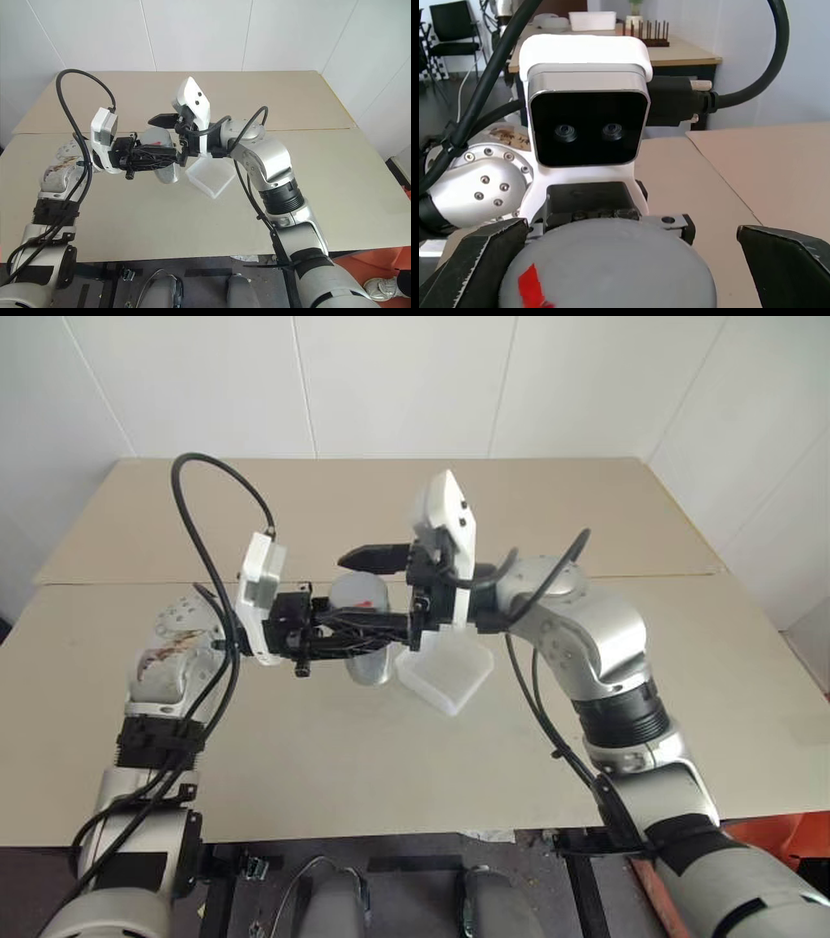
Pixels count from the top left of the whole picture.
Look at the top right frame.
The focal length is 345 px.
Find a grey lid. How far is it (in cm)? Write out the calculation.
Position in the image: (610, 293)
Edges: (501, 289), (716, 305)
Size in the image = √((716 - 501)² + (305 - 289)²) = 216 px
Actual size ≈ 4.6 cm
Depth = focal length · actual size / size in the image = 345 · 4.6 / 216 = 7.3 cm
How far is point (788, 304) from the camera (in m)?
0.08
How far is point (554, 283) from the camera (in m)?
0.07
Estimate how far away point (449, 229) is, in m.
0.24
